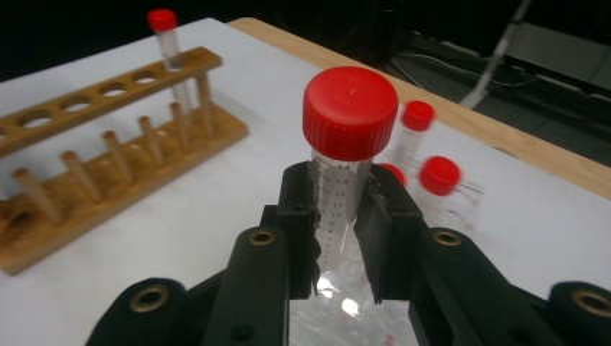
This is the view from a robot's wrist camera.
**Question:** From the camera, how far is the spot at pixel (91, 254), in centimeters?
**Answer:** 25.4

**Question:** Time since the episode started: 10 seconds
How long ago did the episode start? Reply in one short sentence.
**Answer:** The episode started 10 seconds ago.

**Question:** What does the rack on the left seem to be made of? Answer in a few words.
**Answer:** Light brown wood

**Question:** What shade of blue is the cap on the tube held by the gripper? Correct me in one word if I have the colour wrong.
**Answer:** Red

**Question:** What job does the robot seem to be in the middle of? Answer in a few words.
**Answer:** Moving tubes to a rack

